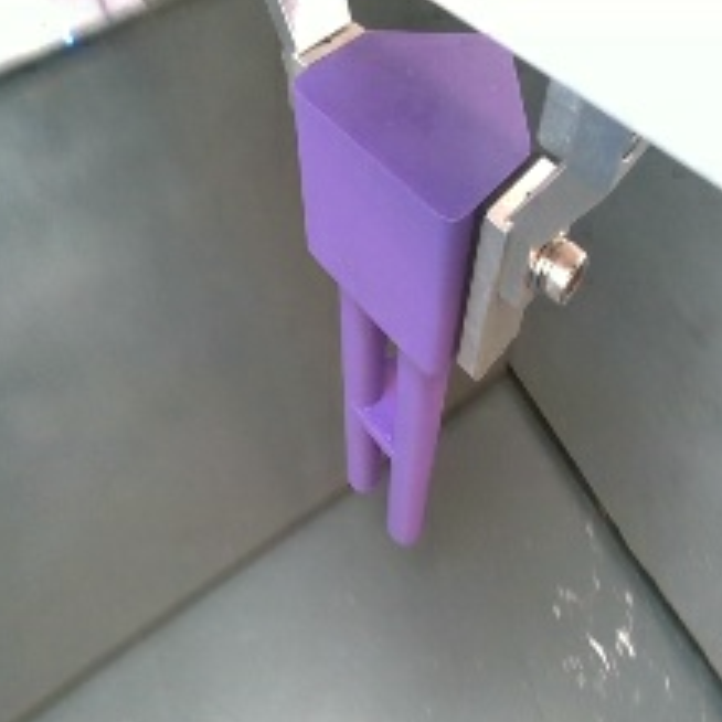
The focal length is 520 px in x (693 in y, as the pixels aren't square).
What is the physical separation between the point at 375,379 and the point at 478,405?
162 millimetres

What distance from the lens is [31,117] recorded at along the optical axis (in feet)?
0.77

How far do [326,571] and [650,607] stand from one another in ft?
0.59

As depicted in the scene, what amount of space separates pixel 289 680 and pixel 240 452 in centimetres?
9.5

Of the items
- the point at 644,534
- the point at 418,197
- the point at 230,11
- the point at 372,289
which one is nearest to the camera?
the point at 418,197

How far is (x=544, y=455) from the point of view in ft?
1.05

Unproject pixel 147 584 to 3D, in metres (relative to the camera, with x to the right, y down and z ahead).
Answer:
(-0.115, 0.090, 0.279)

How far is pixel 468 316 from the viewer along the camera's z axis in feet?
0.48

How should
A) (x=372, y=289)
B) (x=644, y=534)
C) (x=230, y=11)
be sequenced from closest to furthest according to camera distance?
(x=372, y=289) → (x=230, y=11) → (x=644, y=534)

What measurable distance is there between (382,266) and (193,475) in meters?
0.17

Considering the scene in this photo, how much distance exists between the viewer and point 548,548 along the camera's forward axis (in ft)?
0.97

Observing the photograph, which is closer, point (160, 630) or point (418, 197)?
point (418, 197)

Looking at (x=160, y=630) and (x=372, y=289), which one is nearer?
(x=372, y=289)

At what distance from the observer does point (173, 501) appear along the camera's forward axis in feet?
0.91

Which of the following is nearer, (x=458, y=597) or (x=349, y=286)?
(x=349, y=286)

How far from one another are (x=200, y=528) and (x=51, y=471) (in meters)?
0.08

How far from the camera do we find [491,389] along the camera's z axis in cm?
34.4

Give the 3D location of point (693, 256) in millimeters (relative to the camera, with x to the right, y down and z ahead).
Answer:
(179, -42, 274)

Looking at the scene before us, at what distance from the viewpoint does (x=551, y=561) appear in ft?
0.96

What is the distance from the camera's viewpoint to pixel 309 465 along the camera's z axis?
0.988ft

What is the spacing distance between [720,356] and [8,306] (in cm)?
35.0

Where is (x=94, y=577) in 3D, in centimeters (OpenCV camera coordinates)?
(-13.8, 8.5, 26.9)

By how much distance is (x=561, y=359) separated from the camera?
12.50 inches
